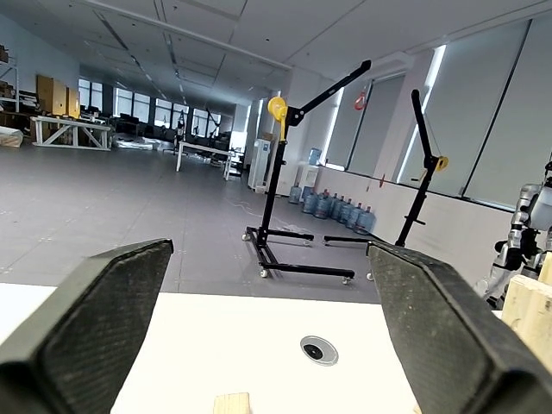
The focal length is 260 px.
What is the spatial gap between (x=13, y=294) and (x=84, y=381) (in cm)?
44.4

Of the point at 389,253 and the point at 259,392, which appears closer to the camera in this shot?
the point at 389,253

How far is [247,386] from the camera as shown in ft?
1.012

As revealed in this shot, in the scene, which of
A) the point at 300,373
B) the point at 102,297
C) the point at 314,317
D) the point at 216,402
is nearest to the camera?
the point at 102,297

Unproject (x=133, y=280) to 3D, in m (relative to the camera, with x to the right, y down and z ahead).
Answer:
(-0.039, 0.015, 0.073)

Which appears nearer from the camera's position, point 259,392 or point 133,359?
point 133,359

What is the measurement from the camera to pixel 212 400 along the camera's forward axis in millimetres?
282

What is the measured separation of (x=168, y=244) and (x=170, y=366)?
28.1 cm

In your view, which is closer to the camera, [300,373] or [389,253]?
[389,253]

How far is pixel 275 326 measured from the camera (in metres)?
0.423

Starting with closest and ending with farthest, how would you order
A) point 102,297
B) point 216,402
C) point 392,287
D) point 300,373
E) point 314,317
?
point 102,297 → point 392,287 → point 216,402 → point 300,373 → point 314,317

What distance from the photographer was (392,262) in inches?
3.23

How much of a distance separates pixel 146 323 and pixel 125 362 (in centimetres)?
1.2

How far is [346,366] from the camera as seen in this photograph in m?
0.376

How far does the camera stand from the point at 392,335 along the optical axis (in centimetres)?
8.0

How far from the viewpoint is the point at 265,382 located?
1.048ft

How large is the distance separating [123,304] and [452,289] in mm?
81

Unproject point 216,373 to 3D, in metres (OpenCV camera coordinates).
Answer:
(-0.072, 0.177, 0.315)

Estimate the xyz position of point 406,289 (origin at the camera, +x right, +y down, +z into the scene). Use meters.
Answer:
(0.037, 0.018, 0.074)

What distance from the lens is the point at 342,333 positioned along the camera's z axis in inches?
17.53

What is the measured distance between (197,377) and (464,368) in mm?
319

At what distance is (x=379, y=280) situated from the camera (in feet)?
0.294
